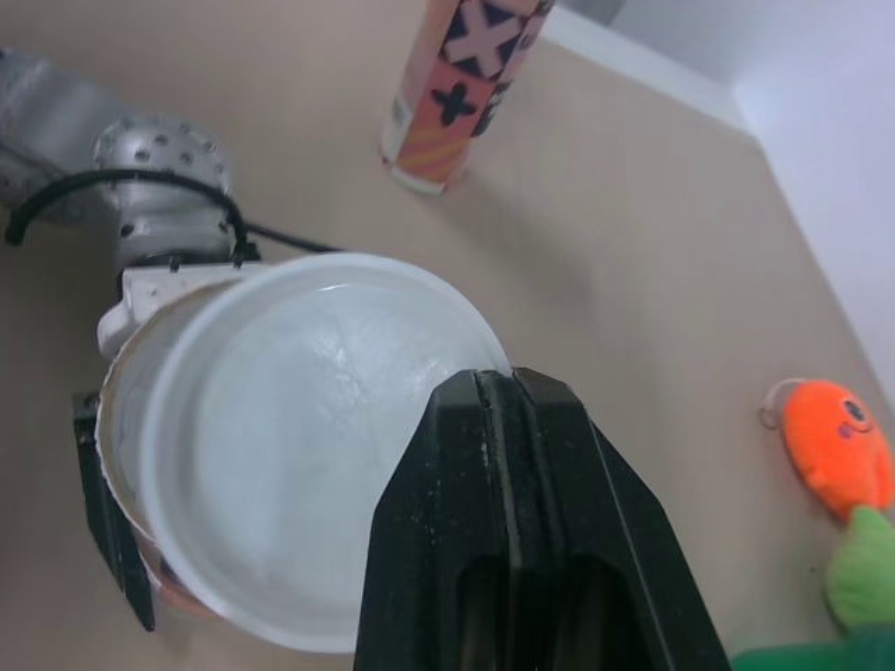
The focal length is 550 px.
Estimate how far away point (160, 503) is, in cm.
9.1
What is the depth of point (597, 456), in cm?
6.7
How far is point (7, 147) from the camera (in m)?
0.209
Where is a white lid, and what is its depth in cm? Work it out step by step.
Position in the image: (290, 394)
Endpoints: (204, 602), (396, 261)
Span in the image = √((396 − 204)² + (602 − 261)²) = 391 px
True span ≈ 6.9 cm
Distance = focal length × true span ÷ span in the image = 550 × 6.9 ÷ 391 = 9.7 cm
